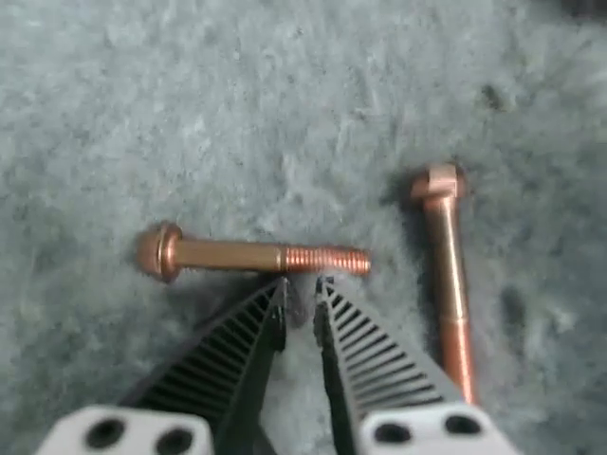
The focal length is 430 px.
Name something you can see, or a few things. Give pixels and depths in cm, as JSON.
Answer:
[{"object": "lengthwise bolt", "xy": [447, 275], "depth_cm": 12.9}, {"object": "crosswise bolt", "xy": [251, 257], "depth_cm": 13.6}]

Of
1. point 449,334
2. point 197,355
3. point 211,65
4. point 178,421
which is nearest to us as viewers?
point 178,421

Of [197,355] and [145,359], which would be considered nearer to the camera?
[197,355]

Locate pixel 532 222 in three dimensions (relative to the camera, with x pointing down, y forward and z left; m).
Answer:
(-0.002, 0.134, -0.071)

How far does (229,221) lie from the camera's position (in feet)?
0.49

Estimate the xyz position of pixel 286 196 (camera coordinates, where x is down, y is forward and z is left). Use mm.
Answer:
(-11, 147, 6)

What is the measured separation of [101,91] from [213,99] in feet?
0.15

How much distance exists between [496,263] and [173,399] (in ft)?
0.33

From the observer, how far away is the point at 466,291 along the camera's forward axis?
0.430 ft

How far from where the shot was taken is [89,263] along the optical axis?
15.4cm

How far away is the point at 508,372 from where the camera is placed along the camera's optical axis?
13.0 cm

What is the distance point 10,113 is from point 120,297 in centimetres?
8.8

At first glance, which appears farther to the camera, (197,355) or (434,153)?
(434,153)

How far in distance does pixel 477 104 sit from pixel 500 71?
0.01 m

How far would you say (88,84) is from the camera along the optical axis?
0.17m

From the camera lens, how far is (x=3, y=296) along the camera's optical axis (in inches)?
6.20

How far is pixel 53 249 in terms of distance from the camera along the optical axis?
157 millimetres

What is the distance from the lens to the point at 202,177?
152 millimetres
